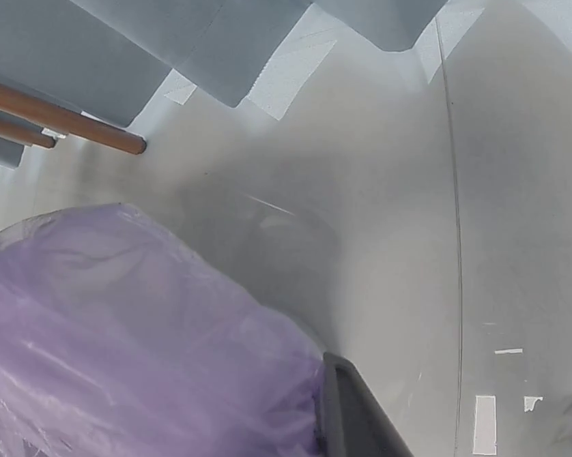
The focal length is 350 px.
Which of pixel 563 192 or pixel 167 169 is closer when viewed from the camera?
pixel 563 192

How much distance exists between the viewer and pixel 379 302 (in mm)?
288

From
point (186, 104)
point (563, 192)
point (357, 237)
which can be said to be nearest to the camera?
point (563, 192)

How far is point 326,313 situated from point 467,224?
14.3 centimetres

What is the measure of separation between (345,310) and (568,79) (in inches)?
10.62

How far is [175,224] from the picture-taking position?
43.1 centimetres

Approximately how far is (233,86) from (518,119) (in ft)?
0.86

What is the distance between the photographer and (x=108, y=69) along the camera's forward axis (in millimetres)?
383

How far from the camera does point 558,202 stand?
0.22 meters

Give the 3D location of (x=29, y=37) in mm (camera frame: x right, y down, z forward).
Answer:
(-276, -190, 296)

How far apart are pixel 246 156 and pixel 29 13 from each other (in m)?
0.28

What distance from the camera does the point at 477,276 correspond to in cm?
24.7

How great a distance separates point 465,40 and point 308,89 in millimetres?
162

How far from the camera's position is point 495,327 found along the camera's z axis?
23.7cm

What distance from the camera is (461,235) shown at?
25.6 cm

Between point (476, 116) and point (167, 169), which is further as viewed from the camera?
point (167, 169)

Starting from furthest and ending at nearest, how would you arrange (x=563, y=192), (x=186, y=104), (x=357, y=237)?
(x=186, y=104)
(x=357, y=237)
(x=563, y=192)

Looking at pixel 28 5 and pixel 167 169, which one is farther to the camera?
pixel 167 169

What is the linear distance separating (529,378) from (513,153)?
17.2cm

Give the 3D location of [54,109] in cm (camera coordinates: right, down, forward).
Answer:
(-27.1, -13.0, 35.8)

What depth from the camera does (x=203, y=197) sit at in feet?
1.34

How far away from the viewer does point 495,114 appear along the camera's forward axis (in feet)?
0.80

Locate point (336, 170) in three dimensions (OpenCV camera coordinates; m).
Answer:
(0.046, -0.053, 0.320)
